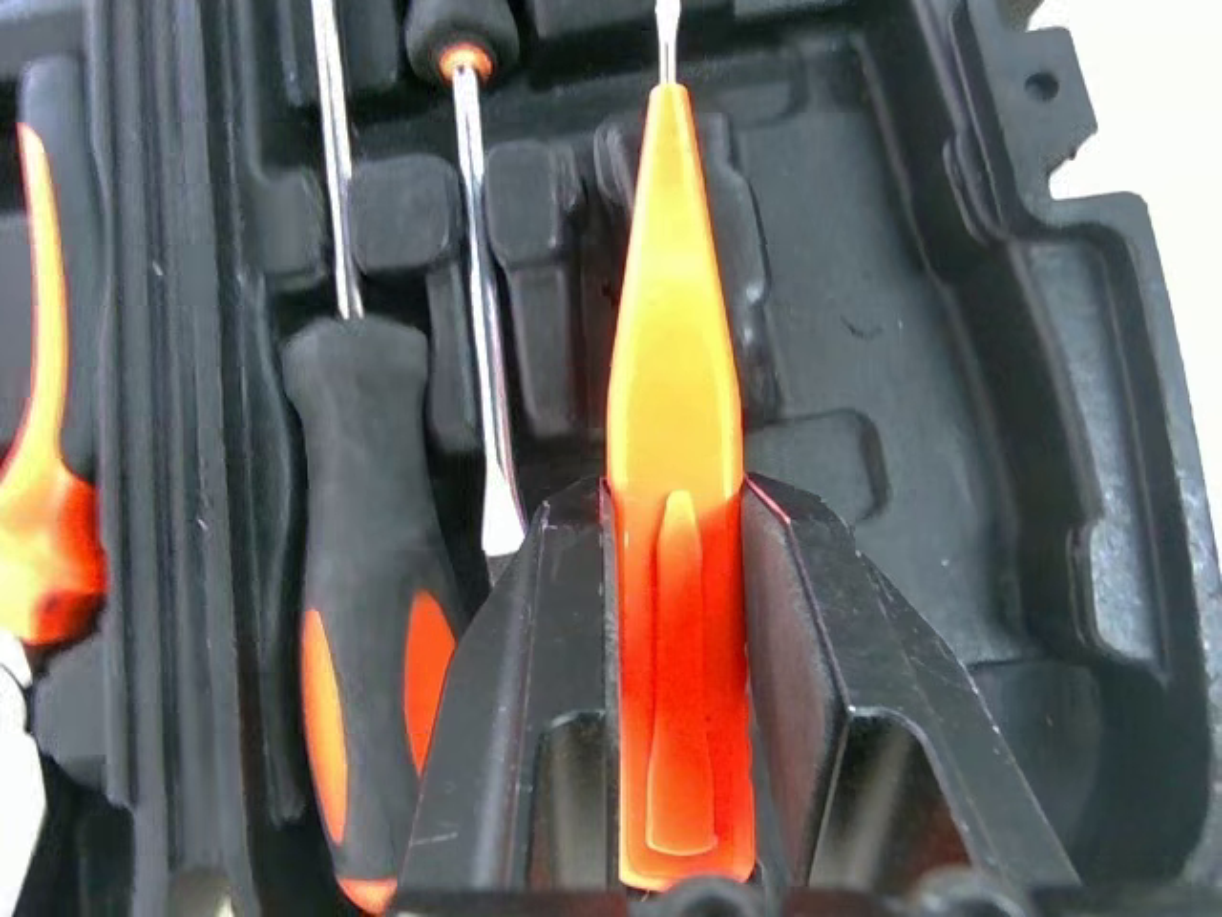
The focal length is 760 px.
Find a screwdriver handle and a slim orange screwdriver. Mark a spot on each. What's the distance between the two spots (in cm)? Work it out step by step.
Screwdriver handle: pixel (52, 564), depth ~ 11.8 cm
Slim orange screwdriver: pixel (673, 402), depth ~ 9.2 cm
Gap in the image plane ~ 9.9 cm
Depth gap = 11.8 - 9.2 = 2.6 cm
Distance = sqrt(gap in the image plane**2 + depth gap**2) = sqrt(9.9**2 + 2.6**2) = 10.2 cm
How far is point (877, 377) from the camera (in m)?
0.132
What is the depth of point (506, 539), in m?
0.119
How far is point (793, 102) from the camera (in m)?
0.139
